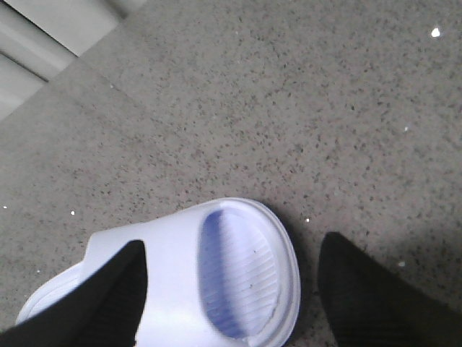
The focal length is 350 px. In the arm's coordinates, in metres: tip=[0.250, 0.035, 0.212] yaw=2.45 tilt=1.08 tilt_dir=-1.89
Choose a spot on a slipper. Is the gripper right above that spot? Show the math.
Slipper: pixel (224, 276)
Where the gripper would land: (342, 311)
Gap right in the picture ≈ -0.059 m
Gap up in the picture ≈ 0.025 m
Picture right, in the arm's axes = (cos(yaw), sin(yaw)) = (cos(2.45), sin(2.45)) = (-0.770, 0.638)
Picture up, in the arm's axes = (-sin(yaw), cos(yaw)) = (-0.638, -0.770)
Move = gap right × picture right + gap up × picture up = -0.059 × (-0.770, 0.638) + 0.025 × (-0.638, -0.770) = (0.029, -0.057) m
Goal = tip + move = (0.250, 0.035) + (0.029, -0.057) = (0.279, -0.022) m
Distance to move = √(0.029² + (-0.057)²) = 0.064 m
Lined up (within 0.02 m)? 0.064 ≥ 0.02, so no
